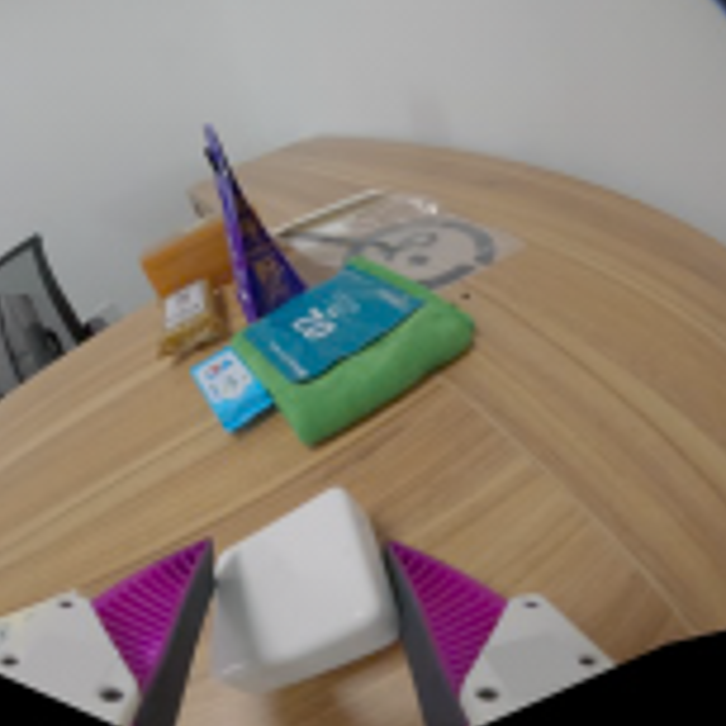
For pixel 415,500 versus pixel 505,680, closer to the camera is pixel 505,680.
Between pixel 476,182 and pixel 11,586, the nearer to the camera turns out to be pixel 11,586.
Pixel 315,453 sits 26 cm from the camera.
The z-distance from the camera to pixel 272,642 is 12 cm.
